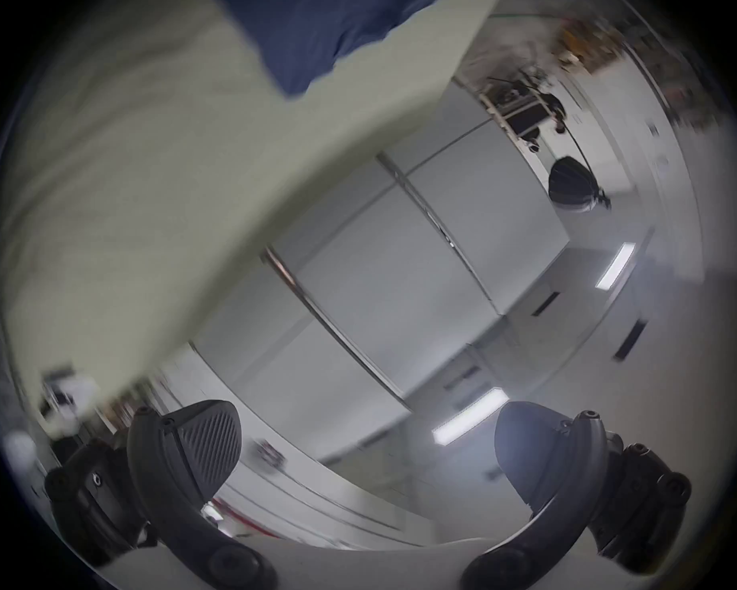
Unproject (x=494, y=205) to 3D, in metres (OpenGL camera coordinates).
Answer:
(0.900, 0.644, -1.390)

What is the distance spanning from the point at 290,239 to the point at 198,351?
138.2 cm

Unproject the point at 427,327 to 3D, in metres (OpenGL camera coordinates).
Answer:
(0.422, -0.230, -1.584)

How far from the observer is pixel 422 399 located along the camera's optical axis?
7.079m

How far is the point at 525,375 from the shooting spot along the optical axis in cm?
467.9

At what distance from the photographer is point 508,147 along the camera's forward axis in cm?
128.8

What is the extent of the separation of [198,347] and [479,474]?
507.0cm

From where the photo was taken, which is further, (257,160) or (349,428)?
(349,428)

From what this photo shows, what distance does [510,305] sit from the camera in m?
1.529

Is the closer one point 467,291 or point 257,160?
point 257,160

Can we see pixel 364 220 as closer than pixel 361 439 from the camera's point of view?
Yes

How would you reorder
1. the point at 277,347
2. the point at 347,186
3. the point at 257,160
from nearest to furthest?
1. the point at 257,160
2. the point at 347,186
3. the point at 277,347

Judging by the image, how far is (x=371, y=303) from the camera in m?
1.558

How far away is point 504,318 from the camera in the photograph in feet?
13.423

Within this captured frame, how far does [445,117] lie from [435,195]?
643 mm

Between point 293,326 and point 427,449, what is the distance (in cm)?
581.9

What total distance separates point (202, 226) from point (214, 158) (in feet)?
0.767

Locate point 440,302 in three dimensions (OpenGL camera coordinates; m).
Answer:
(0.504, -0.051, -1.546)

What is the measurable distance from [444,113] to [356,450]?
9321 mm

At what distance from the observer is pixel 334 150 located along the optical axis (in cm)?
70.1

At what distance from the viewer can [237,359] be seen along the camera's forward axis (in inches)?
65.83

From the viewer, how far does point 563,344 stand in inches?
169.61

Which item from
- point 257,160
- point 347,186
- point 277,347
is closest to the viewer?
point 257,160
